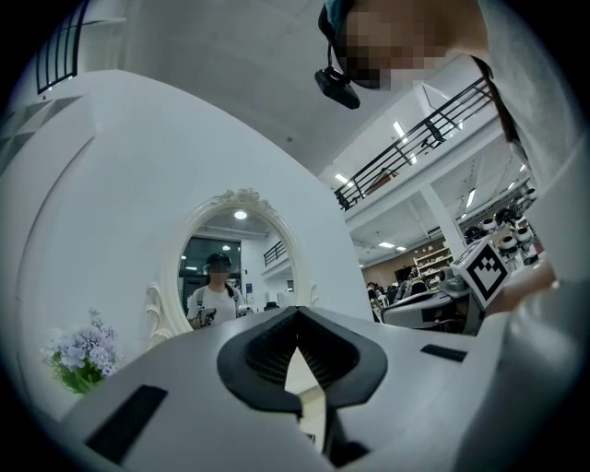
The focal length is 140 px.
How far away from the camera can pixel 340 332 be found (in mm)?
64

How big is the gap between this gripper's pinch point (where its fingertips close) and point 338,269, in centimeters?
71.6

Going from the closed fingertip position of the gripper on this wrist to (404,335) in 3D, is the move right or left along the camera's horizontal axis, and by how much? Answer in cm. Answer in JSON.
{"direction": "right", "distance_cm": 4.9}

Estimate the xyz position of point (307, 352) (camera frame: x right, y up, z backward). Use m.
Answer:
(0.009, -0.083, -0.082)

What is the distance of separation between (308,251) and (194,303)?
0.518 metres

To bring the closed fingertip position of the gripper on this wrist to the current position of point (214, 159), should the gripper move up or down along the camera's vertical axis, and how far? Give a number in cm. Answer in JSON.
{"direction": "up", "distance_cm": 44.3}

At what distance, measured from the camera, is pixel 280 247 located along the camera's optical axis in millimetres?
641

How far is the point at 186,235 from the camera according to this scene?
406 mm

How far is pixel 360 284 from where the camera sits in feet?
2.810

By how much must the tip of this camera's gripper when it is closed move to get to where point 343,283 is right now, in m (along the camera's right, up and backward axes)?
(0.268, -0.213, -0.633)

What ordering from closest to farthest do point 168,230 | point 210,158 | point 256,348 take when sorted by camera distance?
1. point 256,348
2. point 168,230
3. point 210,158

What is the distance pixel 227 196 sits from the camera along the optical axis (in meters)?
0.529

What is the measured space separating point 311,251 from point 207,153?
732 millimetres

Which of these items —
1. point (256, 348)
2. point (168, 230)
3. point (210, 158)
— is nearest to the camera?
point (256, 348)

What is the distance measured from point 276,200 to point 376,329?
0.700 m

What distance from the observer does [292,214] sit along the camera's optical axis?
735 millimetres

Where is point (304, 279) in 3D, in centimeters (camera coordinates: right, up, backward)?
(4.3, -18.6, -58.1)

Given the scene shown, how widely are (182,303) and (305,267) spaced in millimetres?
478

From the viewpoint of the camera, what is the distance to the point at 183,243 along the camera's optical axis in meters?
0.394

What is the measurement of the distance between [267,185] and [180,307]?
66.0cm

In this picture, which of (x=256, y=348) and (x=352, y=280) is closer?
(x=256, y=348)

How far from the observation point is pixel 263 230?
0.644 meters

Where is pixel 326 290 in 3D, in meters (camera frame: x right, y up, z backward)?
(0.156, -0.264, -0.641)

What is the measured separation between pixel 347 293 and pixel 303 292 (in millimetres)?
323

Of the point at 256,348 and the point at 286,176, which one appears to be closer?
the point at 256,348

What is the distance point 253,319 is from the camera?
82 millimetres
